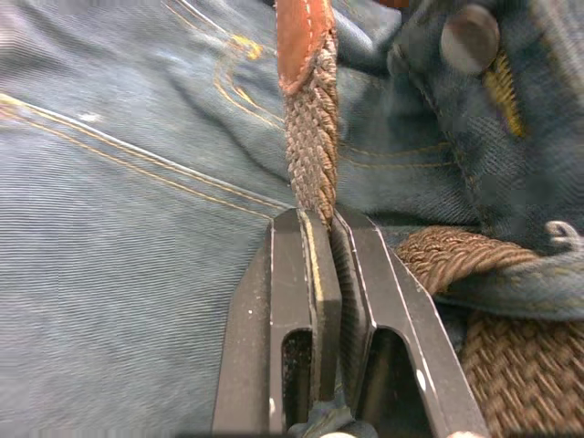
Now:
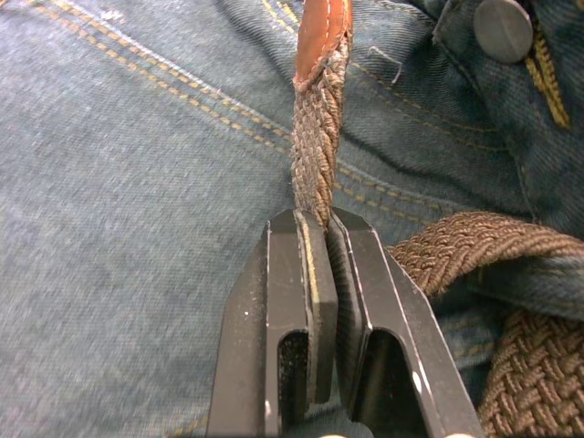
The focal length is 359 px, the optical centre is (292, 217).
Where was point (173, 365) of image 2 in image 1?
[183, 422]
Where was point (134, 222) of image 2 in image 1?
[133, 298]
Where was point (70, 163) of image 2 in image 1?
[70, 255]
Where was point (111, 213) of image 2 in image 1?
[112, 294]
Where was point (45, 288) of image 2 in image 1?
[60, 371]
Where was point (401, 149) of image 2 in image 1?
[357, 196]
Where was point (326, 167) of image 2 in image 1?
moved
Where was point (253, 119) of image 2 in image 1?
[225, 189]
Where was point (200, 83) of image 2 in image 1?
[174, 164]
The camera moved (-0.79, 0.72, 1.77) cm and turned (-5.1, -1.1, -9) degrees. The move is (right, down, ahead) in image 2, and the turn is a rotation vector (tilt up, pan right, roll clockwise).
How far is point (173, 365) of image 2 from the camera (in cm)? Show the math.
Match in image 1: (183, 422)
Lens distortion: small
With the camera's turn undone = (183, 422) rotated by (5.1, 1.1, 9) degrees = (168, 363)
Shift in x = 168 - 173 = -5 px, too small to triangulate
Depth by eye ≈ 10.1 cm
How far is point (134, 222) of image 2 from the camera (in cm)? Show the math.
Match in image 1: (133, 298)
Lens distortion: small
With the camera's turn undone = (133, 298) rotated by (5.1, 1.1, 9) degrees = (135, 240)
Shift in y = 240 - 222 = 18 px
Pixels from centre = 240 - 217 = 23 px
Depth = (focal length · move down - pixels from centre · move ahead) / shift = (359 · 0.72 - 23 · 1.77) / 18 = (258.48 - 40.71) / 18 = 217.77 / 18 = 12.1 cm
